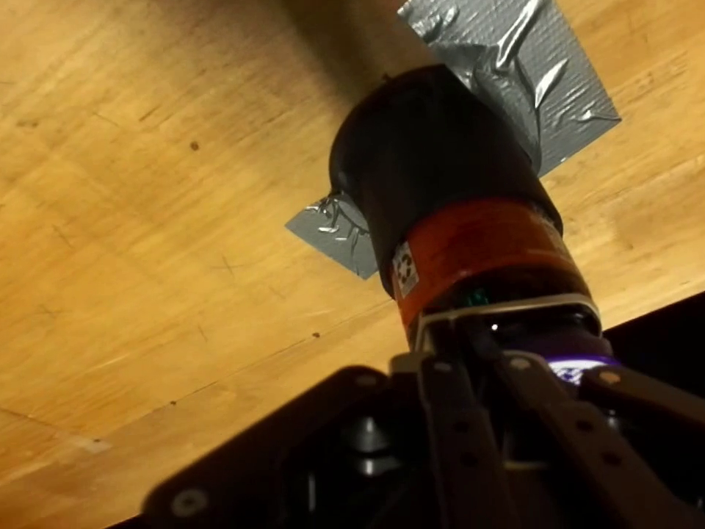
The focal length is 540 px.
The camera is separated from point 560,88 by 10.0 inches.
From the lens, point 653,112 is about 10.8 inches away.
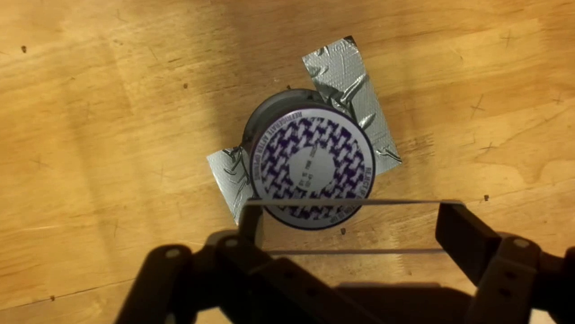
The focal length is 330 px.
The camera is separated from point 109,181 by 12.0 inches.
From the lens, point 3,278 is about 12.5 inches away.
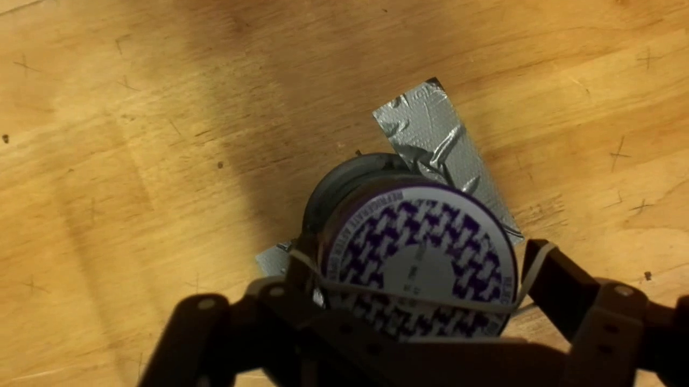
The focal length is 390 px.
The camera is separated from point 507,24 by 10.0 inches.
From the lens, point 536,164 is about 10.3 inches away.
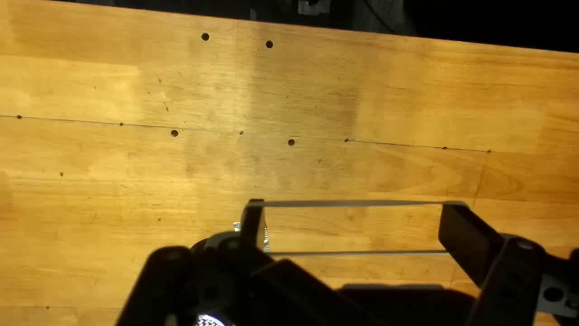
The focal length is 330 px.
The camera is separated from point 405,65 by 16.9 inches.
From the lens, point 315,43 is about 16.4 inches away.
